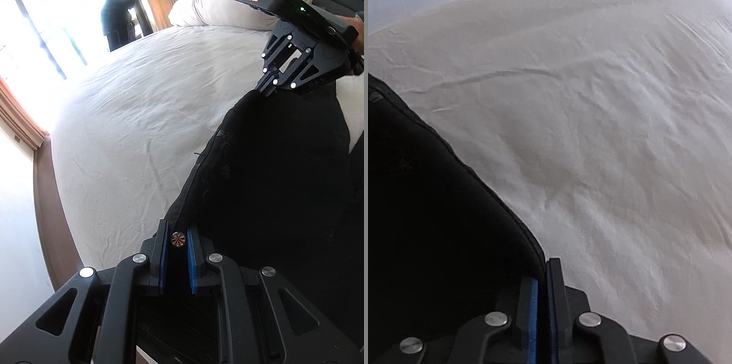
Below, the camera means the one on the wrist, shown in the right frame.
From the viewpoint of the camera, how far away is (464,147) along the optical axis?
19.1 centimetres

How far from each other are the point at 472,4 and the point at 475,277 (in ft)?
0.902

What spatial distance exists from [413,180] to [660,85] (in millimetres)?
237

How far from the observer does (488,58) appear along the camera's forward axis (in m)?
0.225

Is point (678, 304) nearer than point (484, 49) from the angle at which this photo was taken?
Yes

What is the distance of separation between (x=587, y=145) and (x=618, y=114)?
0.142 feet

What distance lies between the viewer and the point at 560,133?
0.208 metres

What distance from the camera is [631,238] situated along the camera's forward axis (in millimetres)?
188

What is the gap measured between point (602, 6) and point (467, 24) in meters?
0.162

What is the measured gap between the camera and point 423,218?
0.536 feet

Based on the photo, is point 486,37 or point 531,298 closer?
point 531,298

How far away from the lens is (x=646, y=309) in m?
0.171

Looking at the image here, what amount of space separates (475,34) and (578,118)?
0.133 m

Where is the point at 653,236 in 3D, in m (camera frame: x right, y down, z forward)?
(0.077, 0.039, 0.191)

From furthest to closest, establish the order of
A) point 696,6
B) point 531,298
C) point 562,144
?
point 696,6
point 562,144
point 531,298

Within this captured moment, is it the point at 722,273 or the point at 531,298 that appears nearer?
the point at 531,298

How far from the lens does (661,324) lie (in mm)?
168

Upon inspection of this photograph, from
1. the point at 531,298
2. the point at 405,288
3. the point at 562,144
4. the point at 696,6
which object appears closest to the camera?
the point at 531,298

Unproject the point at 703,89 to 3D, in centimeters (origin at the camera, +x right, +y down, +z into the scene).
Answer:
(17.1, -10.4, 26.0)

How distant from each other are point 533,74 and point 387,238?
0.568ft

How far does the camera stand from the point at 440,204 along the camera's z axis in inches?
6.56

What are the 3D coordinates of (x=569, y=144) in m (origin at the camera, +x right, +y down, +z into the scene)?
(0.015, -0.029, 0.206)

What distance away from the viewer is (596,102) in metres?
0.225
